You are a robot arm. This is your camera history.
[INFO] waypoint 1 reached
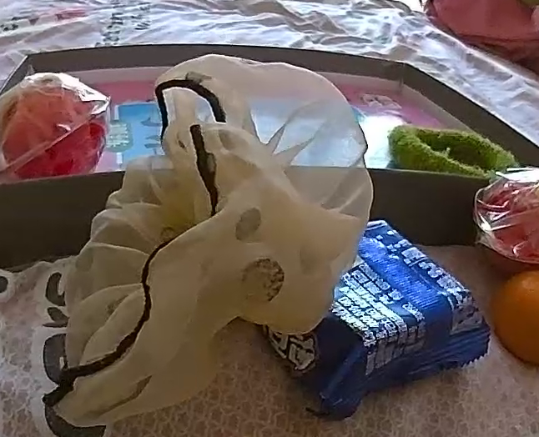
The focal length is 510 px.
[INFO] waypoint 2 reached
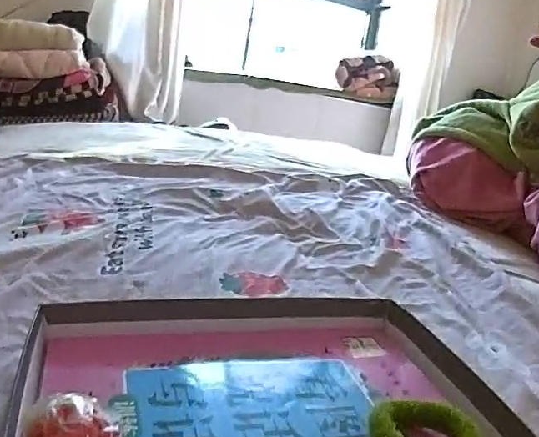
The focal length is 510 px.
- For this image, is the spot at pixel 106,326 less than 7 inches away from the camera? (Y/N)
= N.
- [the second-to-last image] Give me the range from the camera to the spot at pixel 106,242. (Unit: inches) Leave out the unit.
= 5.4
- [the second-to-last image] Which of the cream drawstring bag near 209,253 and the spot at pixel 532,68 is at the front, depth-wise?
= cream drawstring bag near 209,253
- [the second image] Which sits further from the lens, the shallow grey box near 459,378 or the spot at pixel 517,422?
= shallow grey box near 459,378
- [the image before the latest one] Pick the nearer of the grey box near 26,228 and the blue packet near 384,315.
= blue packet
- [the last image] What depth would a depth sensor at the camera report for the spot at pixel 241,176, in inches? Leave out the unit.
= 37.4
